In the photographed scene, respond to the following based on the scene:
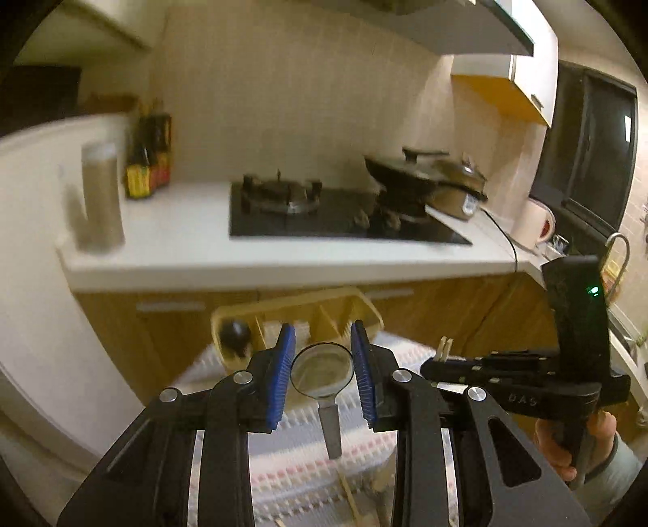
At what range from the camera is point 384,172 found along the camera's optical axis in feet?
2.350

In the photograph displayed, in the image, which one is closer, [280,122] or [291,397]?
[291,397]

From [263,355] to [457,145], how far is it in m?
1.400

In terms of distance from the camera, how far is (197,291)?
15.64 inches

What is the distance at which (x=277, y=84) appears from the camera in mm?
698

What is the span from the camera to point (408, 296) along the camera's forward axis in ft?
2.040

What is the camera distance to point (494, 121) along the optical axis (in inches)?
40.75

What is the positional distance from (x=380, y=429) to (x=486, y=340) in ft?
3.968

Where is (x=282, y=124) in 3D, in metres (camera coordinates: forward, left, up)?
(0.791, 0.156, 0.530)

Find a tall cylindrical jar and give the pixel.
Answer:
(101, 199)

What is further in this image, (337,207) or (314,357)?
(337,207)

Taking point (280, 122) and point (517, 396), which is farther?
point (280, 122)

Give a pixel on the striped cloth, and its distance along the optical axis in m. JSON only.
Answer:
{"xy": [300, 458], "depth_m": 0.253}

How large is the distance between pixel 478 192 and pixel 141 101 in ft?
3.529

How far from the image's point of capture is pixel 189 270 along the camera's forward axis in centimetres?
36.5

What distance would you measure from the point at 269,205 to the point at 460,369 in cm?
56.4

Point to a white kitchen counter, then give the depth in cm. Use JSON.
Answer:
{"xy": [182, 239], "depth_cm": 41.7}

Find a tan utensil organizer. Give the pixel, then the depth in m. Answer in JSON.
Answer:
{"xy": [298, 316], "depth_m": 0.313}

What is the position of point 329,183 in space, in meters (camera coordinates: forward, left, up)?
(0.989, -0.020, 0.353)

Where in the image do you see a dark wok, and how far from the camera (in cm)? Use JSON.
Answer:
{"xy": [401, 174], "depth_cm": 67.8}

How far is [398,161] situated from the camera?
0.740 meters

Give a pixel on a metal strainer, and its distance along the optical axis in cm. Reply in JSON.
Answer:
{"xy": [323, 367], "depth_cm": 11.4}

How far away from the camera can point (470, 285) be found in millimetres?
717
